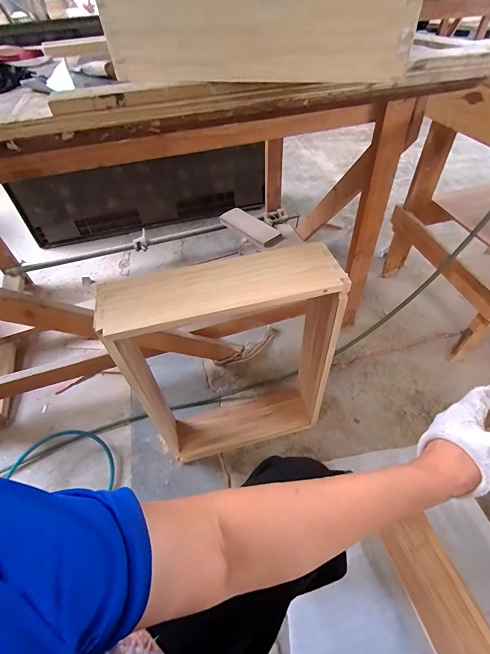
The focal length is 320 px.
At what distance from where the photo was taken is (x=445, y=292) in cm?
116.6

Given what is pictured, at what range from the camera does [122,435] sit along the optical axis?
3.063 feet

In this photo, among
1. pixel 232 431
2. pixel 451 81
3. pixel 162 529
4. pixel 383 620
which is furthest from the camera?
pixel 232 431

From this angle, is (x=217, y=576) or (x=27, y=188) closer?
(x=217, y=576)

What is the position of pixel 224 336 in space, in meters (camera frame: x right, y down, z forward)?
(-0.062, 0.028, 1.008)

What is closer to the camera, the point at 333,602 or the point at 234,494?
the point at 234,494

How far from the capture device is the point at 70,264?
1.333 metres

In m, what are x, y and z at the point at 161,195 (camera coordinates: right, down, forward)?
(-0.382, -0.602, 1.453)

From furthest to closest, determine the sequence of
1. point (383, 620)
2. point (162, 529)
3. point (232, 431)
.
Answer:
point (232, 431) > point (383, 620) > point (162, 529)

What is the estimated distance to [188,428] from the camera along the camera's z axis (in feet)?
2.991

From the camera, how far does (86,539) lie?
21.2 centimetres

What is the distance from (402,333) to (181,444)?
2.619ft

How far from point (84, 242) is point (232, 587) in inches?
62.35

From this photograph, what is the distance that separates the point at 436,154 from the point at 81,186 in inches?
49.37

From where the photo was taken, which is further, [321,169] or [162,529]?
[321,169]

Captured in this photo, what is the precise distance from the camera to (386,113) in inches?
25.04

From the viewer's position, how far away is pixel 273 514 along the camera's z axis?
305mm

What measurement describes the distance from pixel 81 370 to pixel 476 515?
106.3 centimetres

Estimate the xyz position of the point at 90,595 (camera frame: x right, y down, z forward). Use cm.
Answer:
(-9.5, 16.5, 20.7)

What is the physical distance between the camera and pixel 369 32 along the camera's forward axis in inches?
13.53

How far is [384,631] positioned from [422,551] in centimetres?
16.6

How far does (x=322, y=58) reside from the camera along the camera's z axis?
14.58 inches

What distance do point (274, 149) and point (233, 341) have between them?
77.9cm
